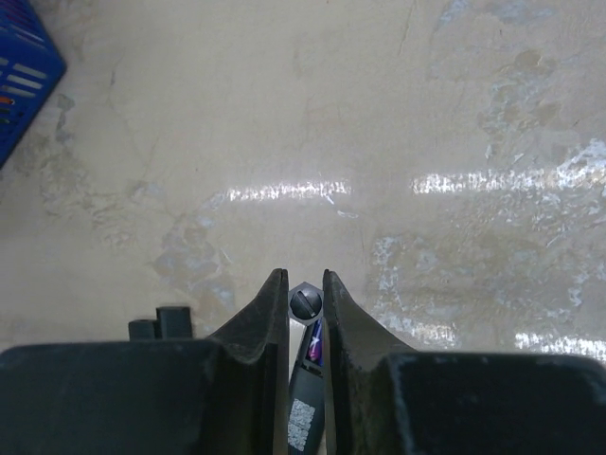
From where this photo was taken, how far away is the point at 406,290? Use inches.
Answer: Somewhere near 11.0in.
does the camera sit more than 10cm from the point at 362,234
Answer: yes
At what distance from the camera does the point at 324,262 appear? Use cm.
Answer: Its depth is about 30.6cm.
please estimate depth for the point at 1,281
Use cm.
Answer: Depth: 49.5cm.
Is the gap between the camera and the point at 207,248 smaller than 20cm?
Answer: no
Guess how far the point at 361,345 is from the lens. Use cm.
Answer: I'd say 7.7cm.
